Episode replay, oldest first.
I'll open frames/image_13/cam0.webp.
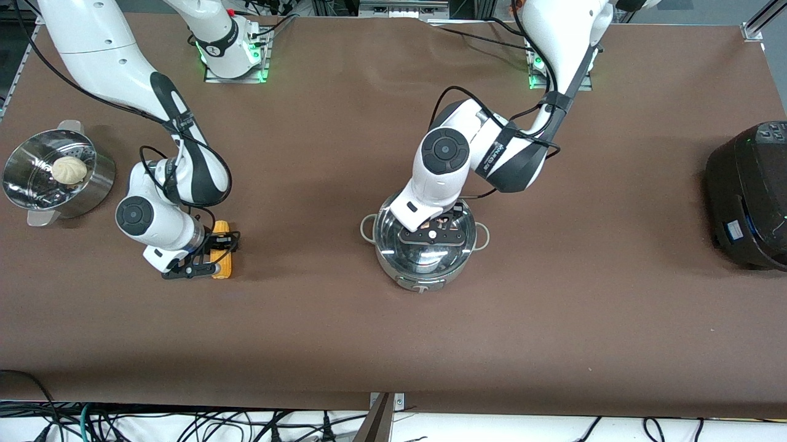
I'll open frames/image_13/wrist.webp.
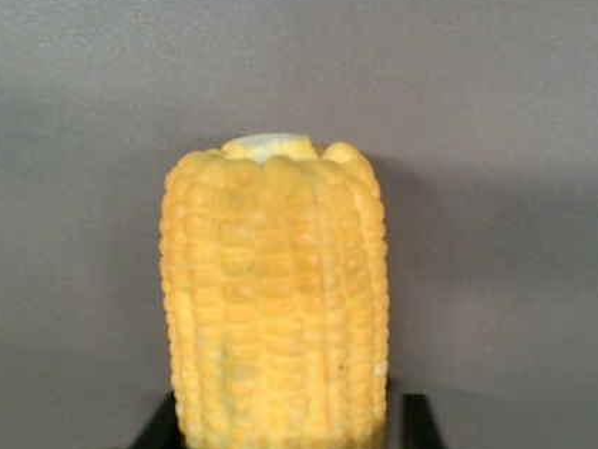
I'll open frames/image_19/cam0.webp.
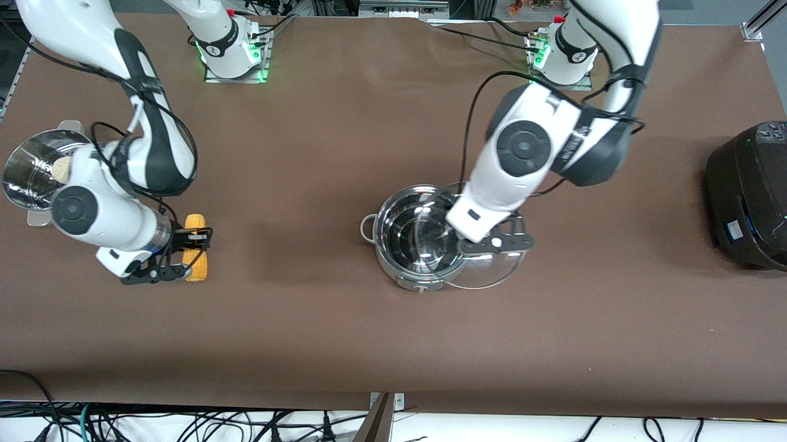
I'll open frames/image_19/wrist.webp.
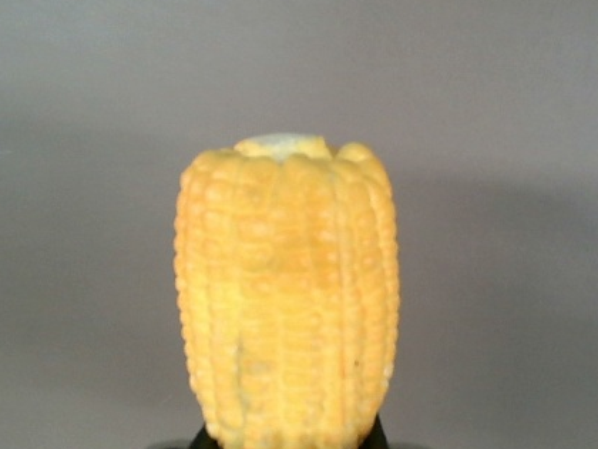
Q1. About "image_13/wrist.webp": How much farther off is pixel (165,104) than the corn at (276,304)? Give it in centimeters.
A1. 3.9

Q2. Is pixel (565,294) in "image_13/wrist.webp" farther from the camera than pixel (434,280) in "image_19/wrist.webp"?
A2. No

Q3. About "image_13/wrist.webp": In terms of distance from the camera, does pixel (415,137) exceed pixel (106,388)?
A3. No

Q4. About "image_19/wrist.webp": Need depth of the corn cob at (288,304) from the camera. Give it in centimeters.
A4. 10.5

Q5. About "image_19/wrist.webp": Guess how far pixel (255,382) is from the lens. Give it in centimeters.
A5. 11.0

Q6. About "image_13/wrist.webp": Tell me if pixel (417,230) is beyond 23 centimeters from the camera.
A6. No

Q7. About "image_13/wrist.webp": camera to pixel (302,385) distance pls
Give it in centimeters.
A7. 11.0

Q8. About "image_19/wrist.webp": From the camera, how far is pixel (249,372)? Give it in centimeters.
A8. 11.0

